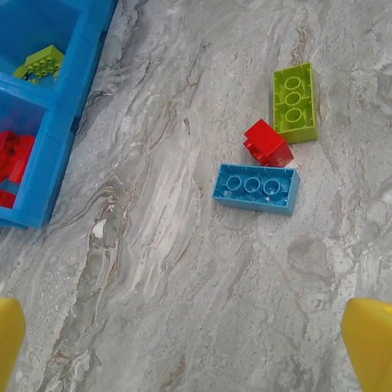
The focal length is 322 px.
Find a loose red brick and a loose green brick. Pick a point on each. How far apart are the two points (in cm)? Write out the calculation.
Loose red brick: at (268, 143), depth: about 25.1 cm
Loose green brick: at (294, 102), depth: about 27.2 cm
Difference in the image plane: about 4.8 cm
Depth difference = 27.2 - 25.1 = 2.1 cm
Straight-line distance = sqrt(difference in the image plane^2 + depth difference^2) = sqrt(4.8^2 + 2.1^2) = 5.2 cm
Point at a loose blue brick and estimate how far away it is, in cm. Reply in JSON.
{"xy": [256, 188], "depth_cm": 26.5}
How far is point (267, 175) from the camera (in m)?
0.260
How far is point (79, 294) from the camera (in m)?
0.339
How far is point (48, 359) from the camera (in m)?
0.329
